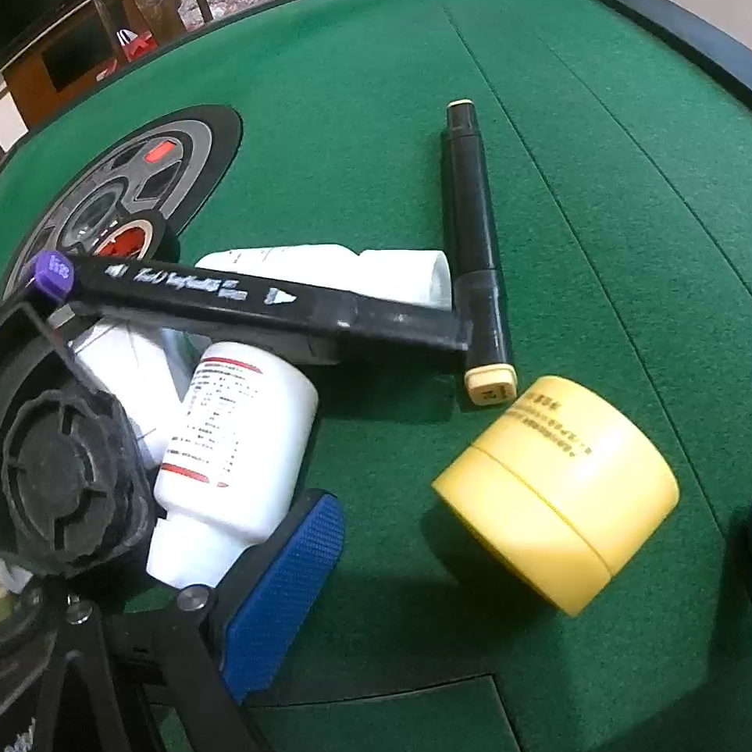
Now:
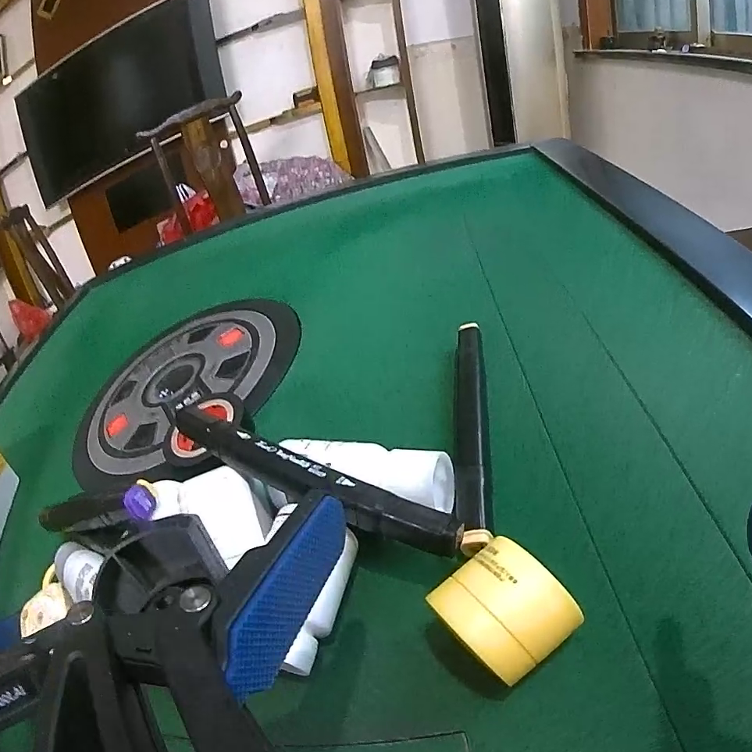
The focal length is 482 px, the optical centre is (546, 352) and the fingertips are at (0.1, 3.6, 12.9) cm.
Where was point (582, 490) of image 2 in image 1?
[628, 307]
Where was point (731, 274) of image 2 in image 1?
out of view
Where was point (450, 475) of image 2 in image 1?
[445, 277]
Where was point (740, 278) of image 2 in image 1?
out of view
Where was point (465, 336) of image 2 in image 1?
[456, 114]
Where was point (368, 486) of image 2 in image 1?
[319, 292]
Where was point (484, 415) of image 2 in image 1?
[488, 204]
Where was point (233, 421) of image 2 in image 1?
[150, 246]
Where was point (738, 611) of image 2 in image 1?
out of view
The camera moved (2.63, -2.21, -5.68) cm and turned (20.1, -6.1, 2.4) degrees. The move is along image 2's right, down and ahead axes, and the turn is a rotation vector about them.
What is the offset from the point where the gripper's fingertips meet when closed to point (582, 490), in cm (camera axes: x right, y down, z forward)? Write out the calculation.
Match in image 1: (628, 307)
Lens distortion: small
Corrected for the turn = (628, 307) rotated by (-20.1, 6.1, -2.4) degrees = (687, 475)
Parallax in x = 687 - 582 = 105 px
Pixels from centre = 687 - 546 = 141 px
Depth = (focal length · move right - pixels from centre · move ahead) / parallax = (482 · 2.63 - 141 · (-5.68)) / 105 = (1267.66 - (-800.88)) / 105 = 2068.54 / 105 = 19.7 cm
Right of the camera ≈ 1.5 cm
Down from the camera ≈ 5.8 cm
Offset = (right, down, depth) - fingertips = (1.5, 5.8, 19.7) - (0.1, 3.6, 12.9) = (1.4, 2.2, 6.8) cm
Between the fingers? no
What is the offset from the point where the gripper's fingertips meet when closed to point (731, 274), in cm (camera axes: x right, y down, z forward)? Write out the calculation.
Match in image 1: out of view, so can't triangulate
Estimated depth ≈ 31.2 cm
Right of the camera ≈ 12.8 cm
Down from the camera ≈ -5.4 cm
Offset = (right, down, depth) - fingertips = (12.8, -5.4, 31.2) - (0.1, 3.6, 12.9) = (12.7, -9.0, 18.3) cm
Between the fingers? no
